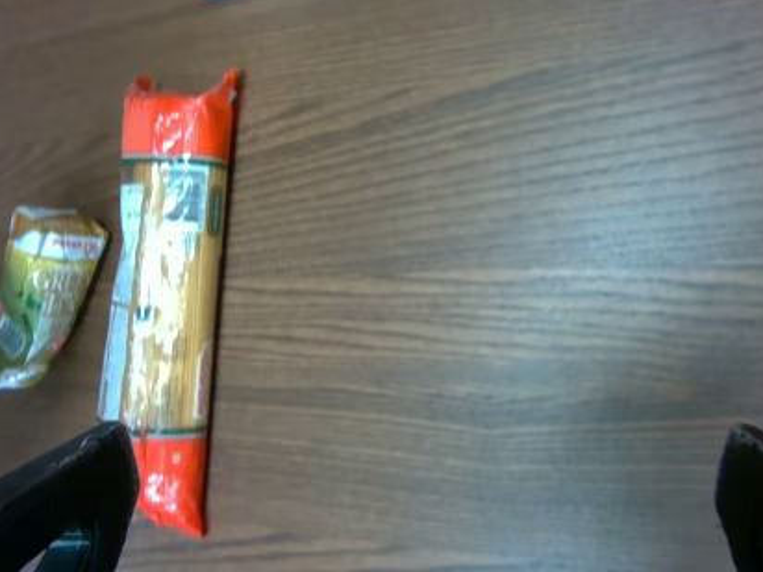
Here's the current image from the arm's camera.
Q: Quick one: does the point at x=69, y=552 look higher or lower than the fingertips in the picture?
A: lower
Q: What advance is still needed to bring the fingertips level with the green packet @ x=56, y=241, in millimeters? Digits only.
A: 309
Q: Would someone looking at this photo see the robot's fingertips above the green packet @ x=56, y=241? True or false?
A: false
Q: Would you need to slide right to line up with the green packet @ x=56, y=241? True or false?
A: false
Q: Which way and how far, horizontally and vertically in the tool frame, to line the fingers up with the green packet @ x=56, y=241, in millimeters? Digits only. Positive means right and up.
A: -263, -108
